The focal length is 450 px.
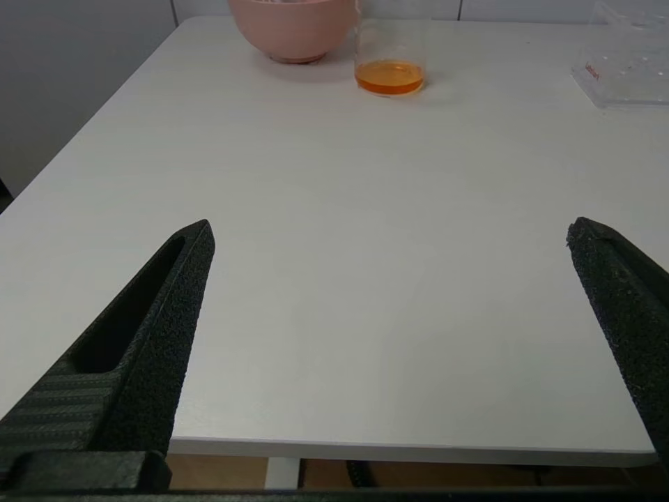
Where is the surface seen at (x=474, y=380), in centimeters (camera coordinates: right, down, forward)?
(7.3, 6.7, 22.9)

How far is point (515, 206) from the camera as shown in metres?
0.326

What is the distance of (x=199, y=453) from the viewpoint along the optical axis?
0.221m

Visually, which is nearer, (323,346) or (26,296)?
(323,346)

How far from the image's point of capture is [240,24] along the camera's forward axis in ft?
1.576

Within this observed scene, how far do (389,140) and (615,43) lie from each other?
0.878ft

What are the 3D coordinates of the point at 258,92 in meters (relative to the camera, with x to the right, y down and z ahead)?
(-0.076, -0.162, 0.461)

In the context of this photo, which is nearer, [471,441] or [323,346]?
[471,441]

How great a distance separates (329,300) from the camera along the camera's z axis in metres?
0.270

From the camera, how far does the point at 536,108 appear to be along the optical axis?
1.391 feet

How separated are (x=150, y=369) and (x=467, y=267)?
0.234 meters

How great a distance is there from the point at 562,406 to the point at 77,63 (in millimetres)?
804

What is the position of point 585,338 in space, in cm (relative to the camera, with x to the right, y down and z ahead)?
(14.1, 4.9, 24.4)

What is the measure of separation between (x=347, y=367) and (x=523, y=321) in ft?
0.346

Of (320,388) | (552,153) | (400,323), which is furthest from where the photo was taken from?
(552,153)

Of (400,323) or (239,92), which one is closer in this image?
(400,323)

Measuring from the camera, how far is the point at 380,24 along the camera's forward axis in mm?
431

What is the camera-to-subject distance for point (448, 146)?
0.383 m

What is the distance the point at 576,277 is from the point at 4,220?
1.298ft

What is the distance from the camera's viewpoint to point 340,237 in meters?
0.309

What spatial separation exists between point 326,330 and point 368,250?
0.069m

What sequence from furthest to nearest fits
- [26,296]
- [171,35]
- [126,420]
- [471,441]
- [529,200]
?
[171,35], [529,200], [26,296], [471,441], [126,420]

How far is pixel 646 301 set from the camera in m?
0.086
